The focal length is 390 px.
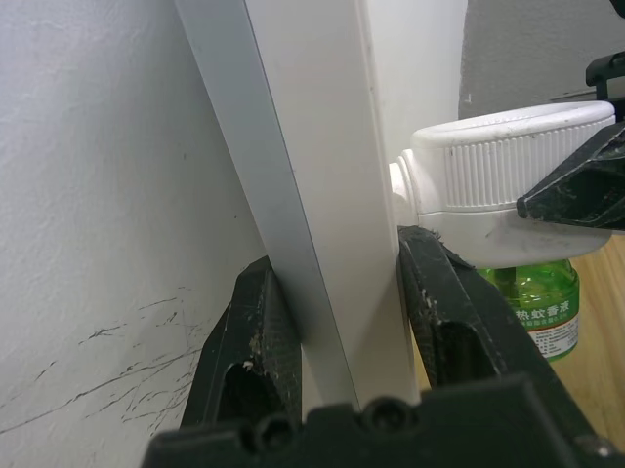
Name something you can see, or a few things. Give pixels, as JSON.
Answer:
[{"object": "green translucent liquid bottle", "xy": [536, 304]}]

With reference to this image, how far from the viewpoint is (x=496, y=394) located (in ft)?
0.183

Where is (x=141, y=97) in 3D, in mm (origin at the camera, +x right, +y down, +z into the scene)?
(-58, -45, 128)

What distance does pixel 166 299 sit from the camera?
0.138 meters

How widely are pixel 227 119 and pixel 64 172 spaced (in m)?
0.065

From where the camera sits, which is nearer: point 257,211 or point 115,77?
point 257,211

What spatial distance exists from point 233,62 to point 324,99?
17 millimetres

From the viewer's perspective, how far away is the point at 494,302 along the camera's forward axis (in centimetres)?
6.6

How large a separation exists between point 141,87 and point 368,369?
0.114m

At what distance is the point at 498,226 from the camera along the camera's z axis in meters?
0.104

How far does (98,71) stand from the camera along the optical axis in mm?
113

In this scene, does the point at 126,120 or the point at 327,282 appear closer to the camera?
the point at 327,282

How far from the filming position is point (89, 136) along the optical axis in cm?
11.4

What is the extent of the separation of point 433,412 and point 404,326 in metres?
0.034

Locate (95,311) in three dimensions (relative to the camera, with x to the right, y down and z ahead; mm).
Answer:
(-68, 25, 120)

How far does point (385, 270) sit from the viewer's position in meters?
0.081

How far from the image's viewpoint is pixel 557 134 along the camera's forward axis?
0.319ft
